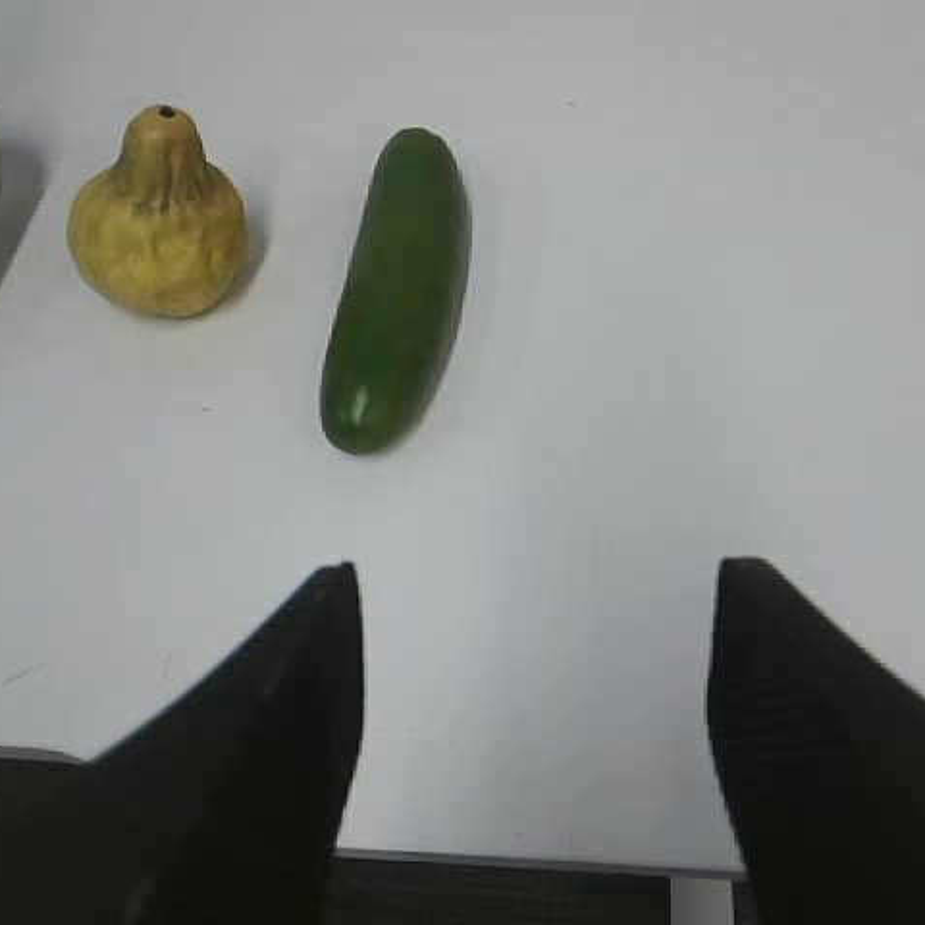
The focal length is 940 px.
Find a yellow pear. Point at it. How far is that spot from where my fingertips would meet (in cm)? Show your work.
Where the fingertips would meet: at (536, 625), depth ~ 12.1 cm
Yellow pear: at (158, 236), depth ~ 39.0 cm
Forward = object depth - fingertip depth = 39.0 - 12.1 = 26.9 cm
Right of the fingertips ~ -15.7 cm
Down from the fingertips ~ -10.4 cm
Total distance = sqrt(forward**2 + right**2 + down**2) = sqrt(26.9**2 + (-15.7)**2 + (-10.4)**2) = 32.8 cm
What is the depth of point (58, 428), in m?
0.40
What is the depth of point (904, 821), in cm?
6.7
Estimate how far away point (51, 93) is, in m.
0.52
